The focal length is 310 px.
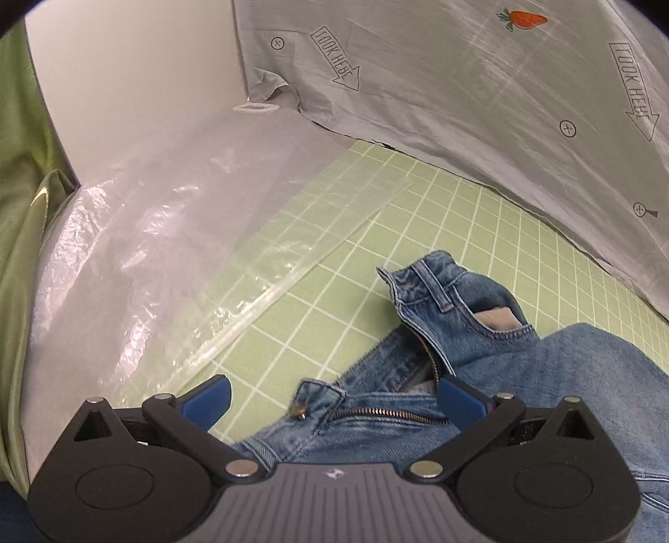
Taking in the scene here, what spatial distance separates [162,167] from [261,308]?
281mm

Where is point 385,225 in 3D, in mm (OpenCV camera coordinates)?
(63, -90, 366)

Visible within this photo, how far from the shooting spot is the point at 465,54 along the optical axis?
31.6 cm

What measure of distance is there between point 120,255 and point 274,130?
0.302 metres

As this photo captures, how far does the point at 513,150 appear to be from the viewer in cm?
39.5

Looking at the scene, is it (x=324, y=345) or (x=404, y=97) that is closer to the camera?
(x=324, y=345)

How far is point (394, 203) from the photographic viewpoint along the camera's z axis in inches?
15.46

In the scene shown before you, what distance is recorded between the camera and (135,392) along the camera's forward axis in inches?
9.03

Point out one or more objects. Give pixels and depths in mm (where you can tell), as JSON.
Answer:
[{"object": "clear plastic bag", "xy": [167, 234]}, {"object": "grey printed sheet", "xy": [481, 96], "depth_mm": 359}]

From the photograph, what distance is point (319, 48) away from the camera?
415mm

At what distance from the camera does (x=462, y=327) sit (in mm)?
250

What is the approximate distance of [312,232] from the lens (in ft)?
1.139

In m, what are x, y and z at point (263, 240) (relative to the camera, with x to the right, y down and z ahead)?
(-0.077, -0.066, 0.334)

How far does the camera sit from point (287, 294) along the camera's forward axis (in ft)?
0.987

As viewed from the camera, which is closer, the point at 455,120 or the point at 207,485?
the point at 207,485

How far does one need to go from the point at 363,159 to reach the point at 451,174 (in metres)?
0.147

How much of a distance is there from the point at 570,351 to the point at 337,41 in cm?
55.6

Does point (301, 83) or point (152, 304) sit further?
point (301, 83)
